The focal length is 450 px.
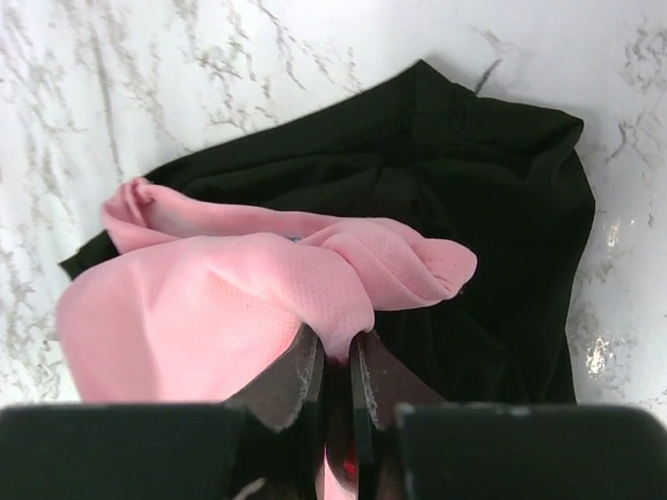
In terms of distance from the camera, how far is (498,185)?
0.553 ft

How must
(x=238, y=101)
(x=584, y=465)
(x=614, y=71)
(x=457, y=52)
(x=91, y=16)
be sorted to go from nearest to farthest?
(x=584, y=465)
(x=614, y=71)
(x=457, y=52)
(x=238, y=101)
(x=91, y=16)

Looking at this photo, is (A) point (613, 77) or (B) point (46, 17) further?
(B) point (46, 17)

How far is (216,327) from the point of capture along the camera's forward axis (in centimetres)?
18.4

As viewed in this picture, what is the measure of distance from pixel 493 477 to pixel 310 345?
8.4cm

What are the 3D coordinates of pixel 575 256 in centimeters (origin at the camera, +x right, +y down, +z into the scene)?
(9.2, 0.3, 16.9)

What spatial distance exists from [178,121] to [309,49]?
90 mm

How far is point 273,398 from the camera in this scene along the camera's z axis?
80 mm

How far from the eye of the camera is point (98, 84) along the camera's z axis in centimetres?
27.1

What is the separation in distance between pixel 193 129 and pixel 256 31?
0.064m

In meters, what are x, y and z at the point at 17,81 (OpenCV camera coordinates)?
(-0.210, -0.112, 0.305)

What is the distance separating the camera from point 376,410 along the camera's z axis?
7.5 cm

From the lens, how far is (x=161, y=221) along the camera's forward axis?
20.8cm

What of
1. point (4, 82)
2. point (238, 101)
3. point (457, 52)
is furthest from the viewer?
point (4, 82)

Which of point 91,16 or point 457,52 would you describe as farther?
point 91,16

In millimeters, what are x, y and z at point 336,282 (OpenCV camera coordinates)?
(1, 9, 131)

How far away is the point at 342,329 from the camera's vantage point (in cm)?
12.1

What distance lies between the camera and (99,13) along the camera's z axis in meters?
0.256

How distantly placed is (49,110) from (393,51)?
238 millimetres

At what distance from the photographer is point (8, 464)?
32 millimetres

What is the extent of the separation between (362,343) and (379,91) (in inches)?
4.77

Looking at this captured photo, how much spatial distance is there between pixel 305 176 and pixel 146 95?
116mm
